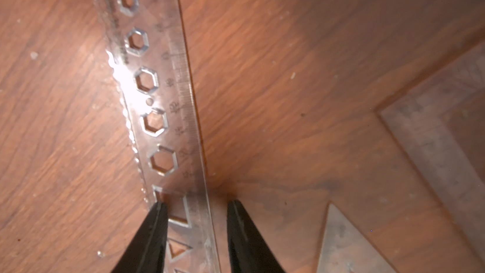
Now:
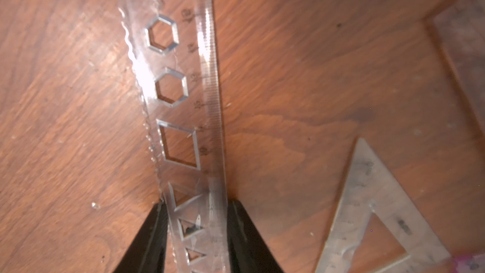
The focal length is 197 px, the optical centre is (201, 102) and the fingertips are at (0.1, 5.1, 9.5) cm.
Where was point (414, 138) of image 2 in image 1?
[381, 205]
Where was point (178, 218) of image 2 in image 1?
[173, 268]
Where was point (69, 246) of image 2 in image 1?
out of view
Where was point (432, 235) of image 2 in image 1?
out of view
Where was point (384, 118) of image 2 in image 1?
[351, 188]
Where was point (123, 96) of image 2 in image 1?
[126, 165]
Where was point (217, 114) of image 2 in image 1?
[203, 182]
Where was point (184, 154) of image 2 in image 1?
[177, 214]
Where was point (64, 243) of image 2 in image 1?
out of view
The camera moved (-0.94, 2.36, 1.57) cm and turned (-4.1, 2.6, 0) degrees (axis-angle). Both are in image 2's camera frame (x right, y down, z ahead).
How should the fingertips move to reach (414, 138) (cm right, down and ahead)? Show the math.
In image 1: (381, 205)
Lens distortion: small
Corrected for the turn = (381, 205) rotated by (4.1, -2.6, 0) degrees = (360, 184)
Shift in x = 360 - 414 = -54 px
Pixels from centre = 360 - 201 = 159 px
Depth = (focal length · move right - pixels from centre · move ahead) / shift = (197 · (-0.94) - 159 · 1.57) / (-54) = (-185.18 - 249.63) / (-54) = -434.81 / (-54) = 8.1 cm
Right of the camera = (x - centre x) · depth / focal length = (414 - 201) · 8.1 / 197 = 8.8 cm
Down from the camera = (y - centre y) · depth / focal length = (138 - 102) · 8.1 / 197 = 1.5 cm
From the fingertips = (right, down, depth) - fingertips = (8.8, 1.5, 8.1) - (0.1, 5.1, 9.5) = (8.7, -3.6, -1.4) cm
Would closing now pinch that exact spot? no
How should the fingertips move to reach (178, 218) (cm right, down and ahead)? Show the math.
In image 1: (173, 268)
Lens distortion: small, but non-square pixels can throw off triangulation
Depth by eye ≈ 9.7 cm
Right of the camera ≈ -1.1 cm
Down from the camera ≈ 5.3 cm
From the fingertips = (right, down, depth) - fingertips = (-1.1, 5.3, 9.7) - (0.1, 5.1, 9.5) = (-1.2, 0.2, 0.2) cm
Would closing now pinch that exact spot? yes
